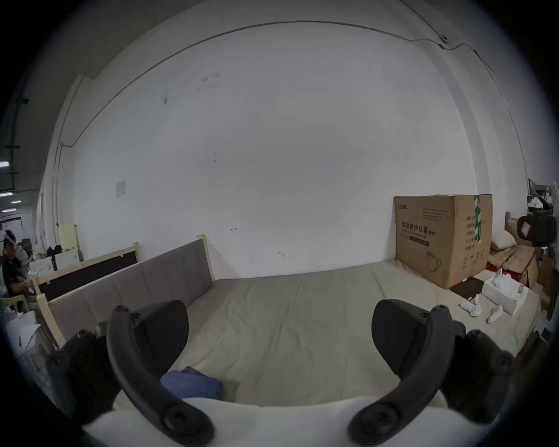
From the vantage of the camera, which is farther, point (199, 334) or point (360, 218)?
point (360, 218)

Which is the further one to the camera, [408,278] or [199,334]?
[408,278]

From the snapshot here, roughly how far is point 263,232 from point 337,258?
589mm

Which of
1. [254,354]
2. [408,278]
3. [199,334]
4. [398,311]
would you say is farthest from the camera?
[408,278]

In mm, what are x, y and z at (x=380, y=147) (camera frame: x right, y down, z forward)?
(783, -600, 1052)

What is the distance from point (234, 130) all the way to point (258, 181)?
0.466m

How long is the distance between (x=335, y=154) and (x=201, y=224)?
1.154m

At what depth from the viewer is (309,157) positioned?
1114 mm

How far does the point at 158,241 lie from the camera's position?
1284 mm

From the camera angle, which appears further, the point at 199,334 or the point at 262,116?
the point at 262,116

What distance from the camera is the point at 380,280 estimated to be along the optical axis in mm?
853

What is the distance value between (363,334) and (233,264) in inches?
40.42

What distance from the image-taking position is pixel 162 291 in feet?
2.199

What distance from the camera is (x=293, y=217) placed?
1173 millimetres

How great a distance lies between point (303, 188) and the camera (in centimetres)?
114.5

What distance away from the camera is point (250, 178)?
116.3 cm

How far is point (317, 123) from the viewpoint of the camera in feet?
3.521

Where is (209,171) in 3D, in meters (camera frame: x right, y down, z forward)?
(-0.545, -0.409, 1.177)

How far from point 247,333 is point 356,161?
127.1 centimetres

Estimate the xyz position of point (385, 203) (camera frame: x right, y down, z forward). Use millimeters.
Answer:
(813, -160, 1107)

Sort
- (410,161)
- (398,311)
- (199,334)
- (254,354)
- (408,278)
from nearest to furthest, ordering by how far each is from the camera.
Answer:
1. (398,311)
2. (254,354)
3. (199,334)
4. (408,278)
5. (410,161)

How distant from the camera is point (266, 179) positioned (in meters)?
1.156

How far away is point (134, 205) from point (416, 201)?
7.900 ft
